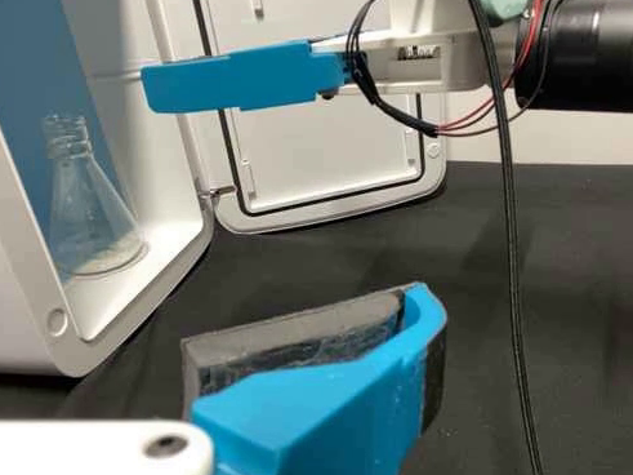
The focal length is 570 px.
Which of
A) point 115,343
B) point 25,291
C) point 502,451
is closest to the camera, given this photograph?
point 502,451

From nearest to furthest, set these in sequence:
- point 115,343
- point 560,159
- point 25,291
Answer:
point 25,291, point 115,343, point 560,159

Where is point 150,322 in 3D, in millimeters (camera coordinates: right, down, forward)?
(-142, 72, 500)

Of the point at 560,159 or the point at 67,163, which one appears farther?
the point at 560,159

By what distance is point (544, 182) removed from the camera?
65.0 cm

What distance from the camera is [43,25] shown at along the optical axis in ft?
1.699

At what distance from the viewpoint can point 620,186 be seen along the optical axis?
61.0 centimetres

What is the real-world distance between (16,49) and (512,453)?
0.483 metres

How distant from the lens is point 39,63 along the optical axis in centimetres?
51.5

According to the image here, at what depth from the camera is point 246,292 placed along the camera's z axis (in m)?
0.523

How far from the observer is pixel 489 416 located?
1.130 feet

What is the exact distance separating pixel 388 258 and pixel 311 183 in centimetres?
13.7

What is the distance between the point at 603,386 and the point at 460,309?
122 millimetres

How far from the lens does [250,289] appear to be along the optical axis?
527mm

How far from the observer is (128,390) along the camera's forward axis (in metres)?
0.420

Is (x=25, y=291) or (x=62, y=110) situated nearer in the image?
(x=25, y=291)

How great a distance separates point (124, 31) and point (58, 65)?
0.213 feet

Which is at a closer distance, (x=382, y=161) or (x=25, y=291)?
(x=25, y=291)

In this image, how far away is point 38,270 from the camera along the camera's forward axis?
394 millimetres

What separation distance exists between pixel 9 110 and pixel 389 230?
35.7cm

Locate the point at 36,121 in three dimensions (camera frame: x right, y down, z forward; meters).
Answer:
(-0.239, -0.099, 0.513)

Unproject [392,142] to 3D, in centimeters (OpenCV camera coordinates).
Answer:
(8.3, -10.4, 62.6)

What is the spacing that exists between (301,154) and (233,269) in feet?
0.467
